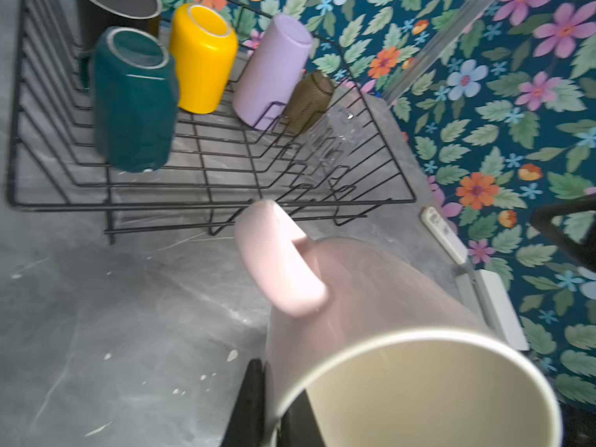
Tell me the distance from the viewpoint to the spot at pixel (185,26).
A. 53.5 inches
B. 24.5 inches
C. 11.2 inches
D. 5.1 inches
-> C
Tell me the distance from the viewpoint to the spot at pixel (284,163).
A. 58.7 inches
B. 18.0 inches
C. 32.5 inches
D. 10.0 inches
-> B
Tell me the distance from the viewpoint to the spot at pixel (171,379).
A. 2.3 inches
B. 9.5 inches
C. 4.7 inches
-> B
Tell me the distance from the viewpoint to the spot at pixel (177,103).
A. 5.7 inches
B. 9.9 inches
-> B
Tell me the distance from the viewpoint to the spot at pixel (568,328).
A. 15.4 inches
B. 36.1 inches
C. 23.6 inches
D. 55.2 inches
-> C
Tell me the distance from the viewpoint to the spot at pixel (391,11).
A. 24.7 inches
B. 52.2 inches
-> A
